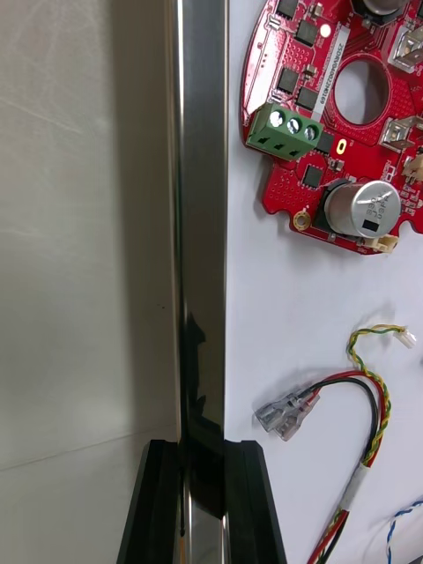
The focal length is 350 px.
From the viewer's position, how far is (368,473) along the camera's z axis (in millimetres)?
182

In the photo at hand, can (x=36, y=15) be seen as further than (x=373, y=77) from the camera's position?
No

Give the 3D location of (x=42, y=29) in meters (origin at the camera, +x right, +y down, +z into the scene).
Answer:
(-0.038, -0.059, 0.080)

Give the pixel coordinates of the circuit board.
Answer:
(344, 114)

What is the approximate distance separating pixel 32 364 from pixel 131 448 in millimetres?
47

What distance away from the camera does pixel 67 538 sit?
0.12 m

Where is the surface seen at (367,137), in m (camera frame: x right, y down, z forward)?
(0.059, -0.052, 0.124)

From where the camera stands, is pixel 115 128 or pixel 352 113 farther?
pixel 352 113

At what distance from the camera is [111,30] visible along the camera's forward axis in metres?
0.09

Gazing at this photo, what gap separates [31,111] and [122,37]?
3.0 centimetres

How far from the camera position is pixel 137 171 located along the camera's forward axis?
0.317ft

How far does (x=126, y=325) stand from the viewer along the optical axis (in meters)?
0.11

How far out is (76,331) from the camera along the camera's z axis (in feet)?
0.33

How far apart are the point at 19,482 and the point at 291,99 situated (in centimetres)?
14.7

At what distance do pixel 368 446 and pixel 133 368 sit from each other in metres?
0.14

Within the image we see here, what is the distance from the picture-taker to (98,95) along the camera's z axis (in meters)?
0.09

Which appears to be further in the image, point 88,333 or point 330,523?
point 330,523

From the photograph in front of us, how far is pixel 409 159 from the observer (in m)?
0.13
